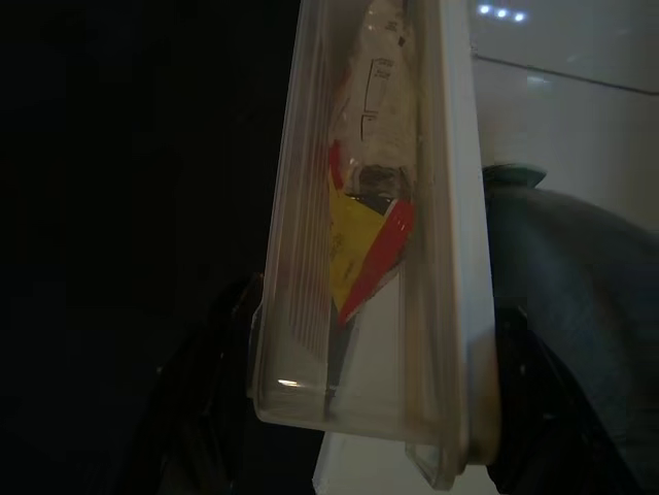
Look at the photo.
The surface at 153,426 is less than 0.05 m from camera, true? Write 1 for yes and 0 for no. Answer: 0
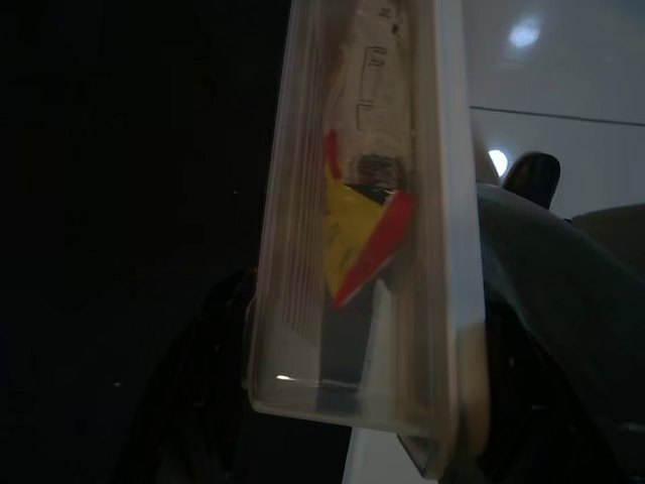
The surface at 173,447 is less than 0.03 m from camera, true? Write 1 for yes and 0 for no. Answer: 0
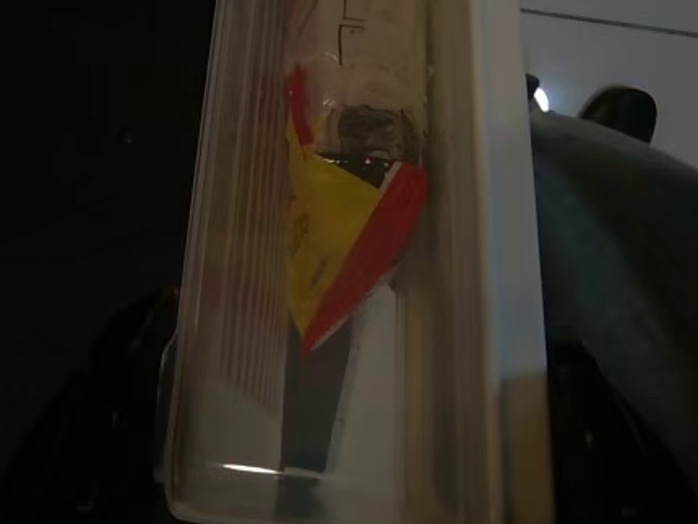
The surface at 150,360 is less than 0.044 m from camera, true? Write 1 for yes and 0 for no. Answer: 0
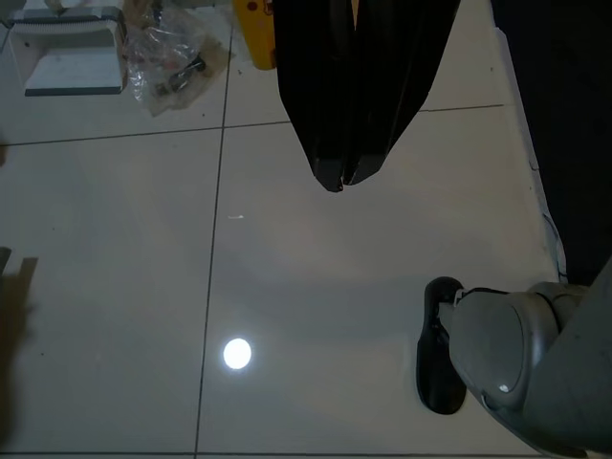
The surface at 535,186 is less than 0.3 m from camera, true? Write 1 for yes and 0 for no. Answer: 0
